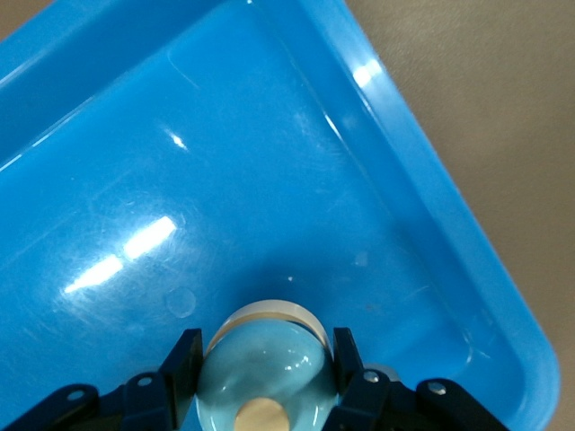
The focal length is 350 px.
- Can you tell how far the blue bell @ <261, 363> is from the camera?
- 13.0 centimetres.
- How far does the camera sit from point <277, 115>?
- 16.8 centimetres.
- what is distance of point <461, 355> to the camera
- 17.4 centimetres.
